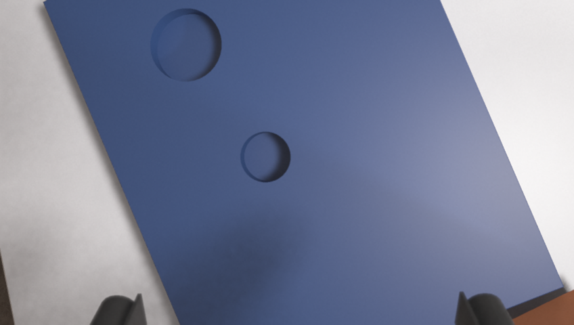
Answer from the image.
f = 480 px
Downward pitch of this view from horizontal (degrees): 86
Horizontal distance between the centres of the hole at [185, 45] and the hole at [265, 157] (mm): 60
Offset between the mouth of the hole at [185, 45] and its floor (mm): 9
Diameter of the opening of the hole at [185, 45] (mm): 32
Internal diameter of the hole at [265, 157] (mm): 22
